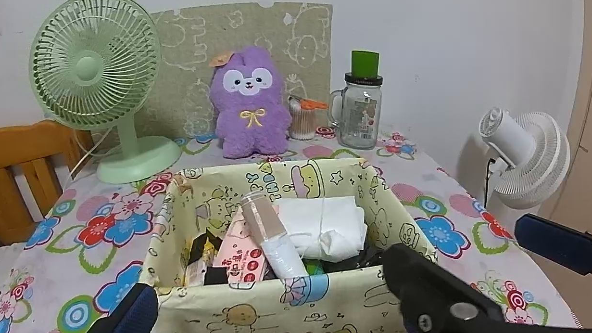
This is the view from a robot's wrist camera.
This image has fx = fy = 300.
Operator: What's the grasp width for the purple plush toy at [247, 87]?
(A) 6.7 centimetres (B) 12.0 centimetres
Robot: B
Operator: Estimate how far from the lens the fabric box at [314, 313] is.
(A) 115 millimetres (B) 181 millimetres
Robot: B
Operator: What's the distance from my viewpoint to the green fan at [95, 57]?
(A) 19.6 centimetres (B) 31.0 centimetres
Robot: B
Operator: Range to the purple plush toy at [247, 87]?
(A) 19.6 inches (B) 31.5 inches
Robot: A
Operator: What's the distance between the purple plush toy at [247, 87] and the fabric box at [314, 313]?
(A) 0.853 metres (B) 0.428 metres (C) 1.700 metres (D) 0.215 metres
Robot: B
